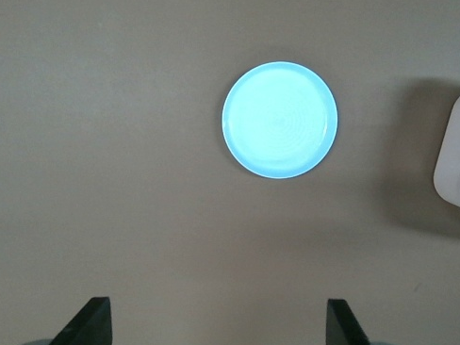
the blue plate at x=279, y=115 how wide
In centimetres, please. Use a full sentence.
Edge to edge, the blue plate at x=279, y=115 spans 18.5 centimetres.

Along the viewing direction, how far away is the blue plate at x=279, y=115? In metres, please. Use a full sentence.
Along the camera's viewing axis, the blue plate at x=279, y=115 is 0.599 metres out.

